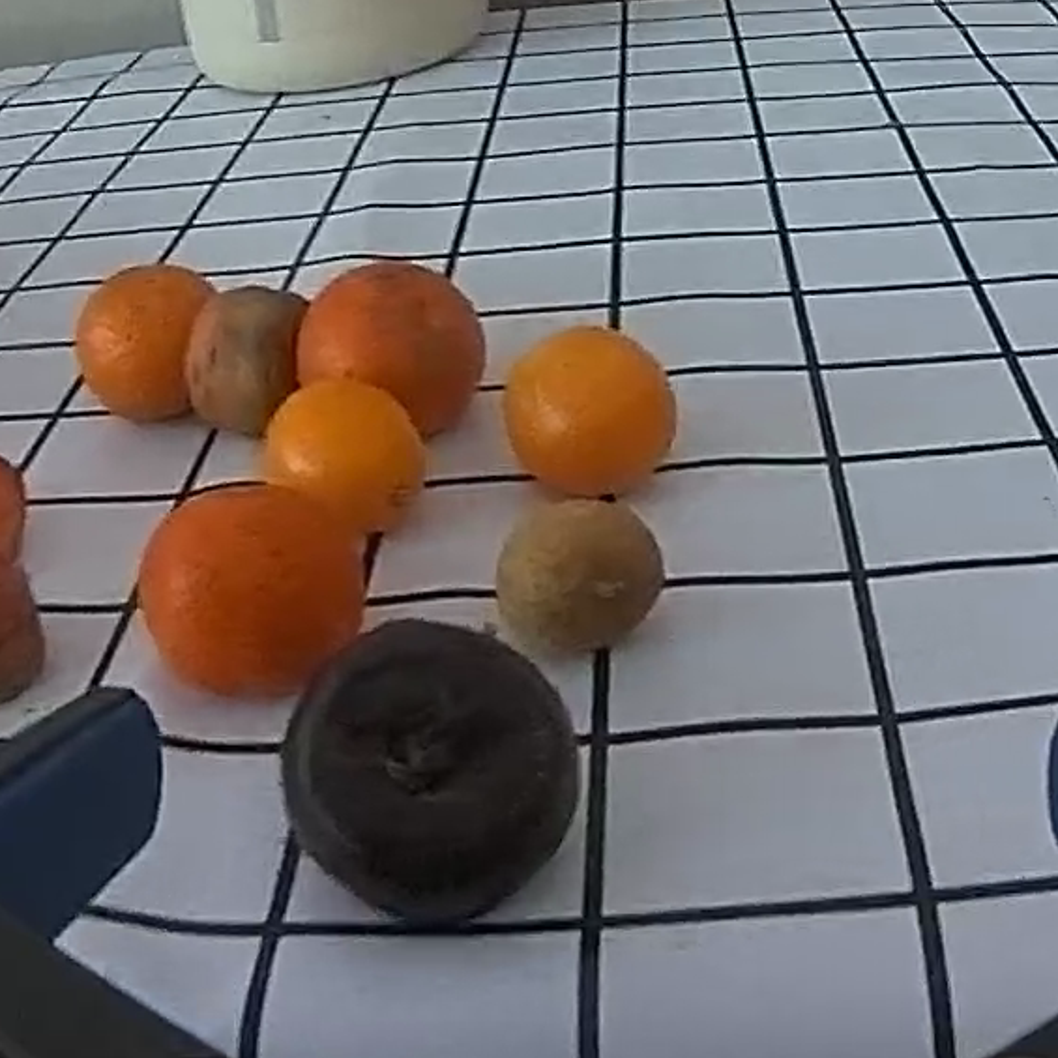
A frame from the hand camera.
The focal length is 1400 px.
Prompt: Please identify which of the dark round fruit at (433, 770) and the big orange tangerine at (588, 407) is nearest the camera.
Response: The dark round fruit

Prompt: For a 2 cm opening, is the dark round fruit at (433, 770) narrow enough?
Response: No

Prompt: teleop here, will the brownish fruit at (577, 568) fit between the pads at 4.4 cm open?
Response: Yes

